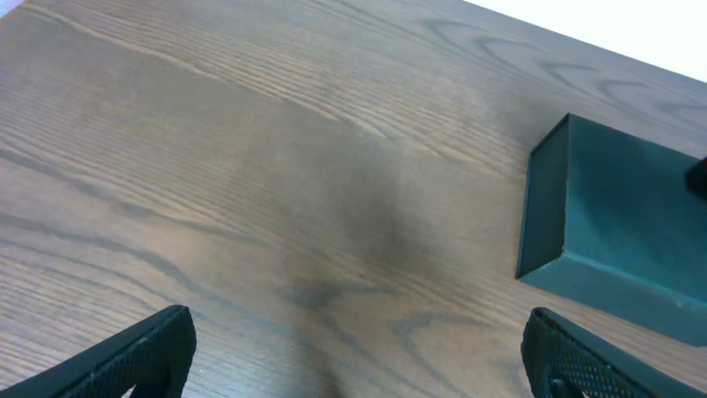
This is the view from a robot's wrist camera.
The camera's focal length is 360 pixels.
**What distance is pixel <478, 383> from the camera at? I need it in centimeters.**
32.8cm

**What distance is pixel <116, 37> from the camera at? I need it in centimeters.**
46.1cm

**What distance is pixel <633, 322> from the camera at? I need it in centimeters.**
37.7cm

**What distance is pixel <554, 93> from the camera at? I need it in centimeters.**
53.2cm

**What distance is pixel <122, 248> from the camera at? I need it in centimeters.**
33.8cm

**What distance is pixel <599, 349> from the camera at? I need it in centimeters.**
7.0cm

